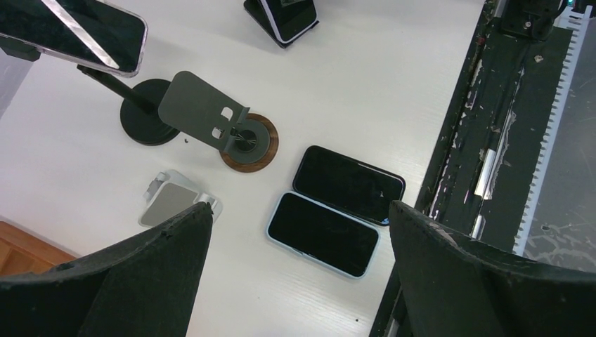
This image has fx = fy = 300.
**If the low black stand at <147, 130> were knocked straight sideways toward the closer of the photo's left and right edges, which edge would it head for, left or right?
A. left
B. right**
A

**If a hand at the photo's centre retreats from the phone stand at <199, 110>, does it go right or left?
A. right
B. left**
A

